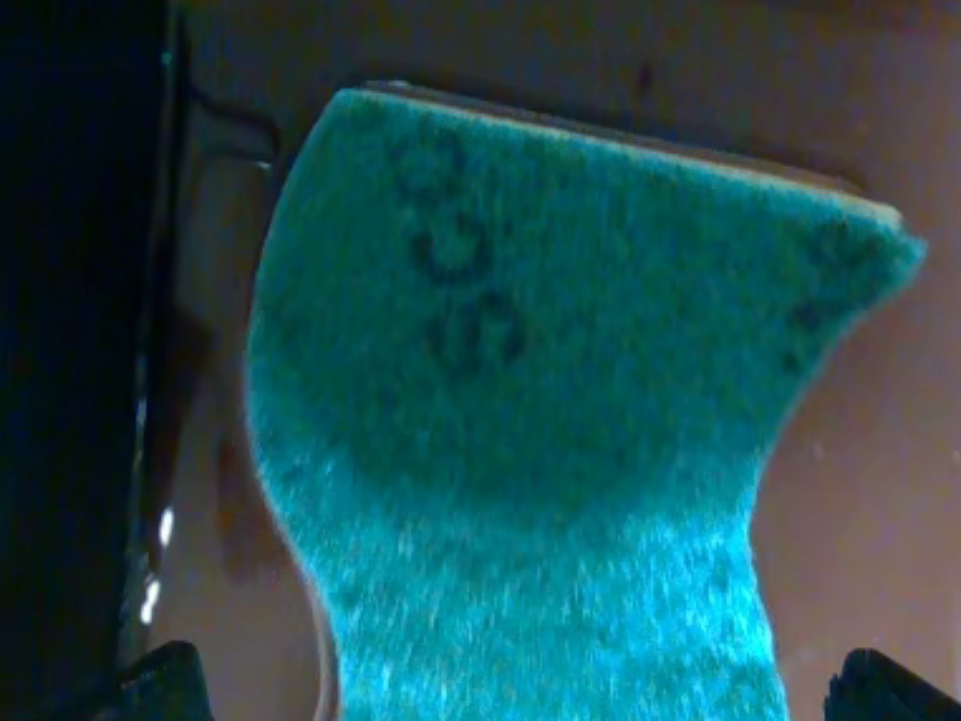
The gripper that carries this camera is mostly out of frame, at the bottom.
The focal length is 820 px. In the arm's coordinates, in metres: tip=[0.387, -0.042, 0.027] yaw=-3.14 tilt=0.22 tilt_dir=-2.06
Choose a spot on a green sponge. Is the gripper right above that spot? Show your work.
Green sponge: at (556, 301)
Spot straight below the gripper: (507, 658)
Offset right in the image ≈ 0.005 m
Offset up in the image ≈ 0.045 m
Image right, in the arm's axes = (cos(yaw), sin(yaw)) = (cos(-3.14), sin(-3.14)) = (-1.000, -0.002)
Image up, in the arm's axes = (-sin(yaw), cos(yaw)) = (0.002, -1.000)
Move = offset right × image right + offset up × image up = 0.005 × (-1.000, -0.002) + 0.045 × (0.002, -1.000) = (-0.005, -0.045) m
New position = tip + move = (0.387, -0.042) + (-0.005, -0.045) = (0.382, -0.087) m
Distance to move = √((-0.005)² + (-0.045)²) = 0.045 m
Lined up (within 0.02 m)? 0.045 ≥ 0.02, so no
